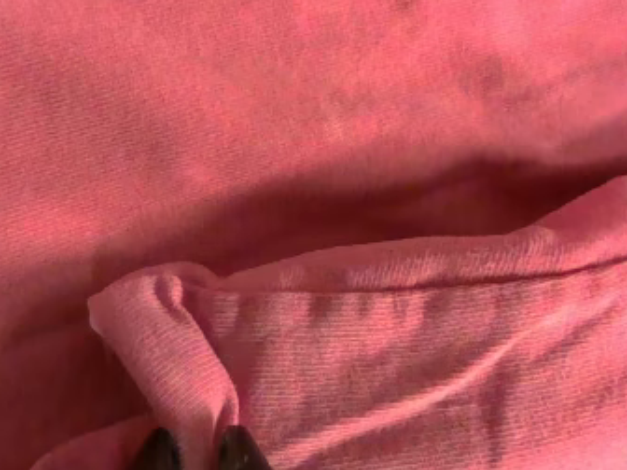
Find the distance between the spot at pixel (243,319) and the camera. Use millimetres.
It's about 99 mm away.
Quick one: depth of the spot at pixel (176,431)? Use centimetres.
Around 8.9 cm.
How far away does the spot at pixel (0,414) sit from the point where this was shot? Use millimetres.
It's about 106 mm away.
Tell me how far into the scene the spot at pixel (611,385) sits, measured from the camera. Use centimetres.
It's roughly 11.2 cm from the lens.
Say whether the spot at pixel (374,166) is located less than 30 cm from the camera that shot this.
yes
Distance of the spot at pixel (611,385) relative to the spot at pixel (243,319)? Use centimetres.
Estimated: 6.4 cm.
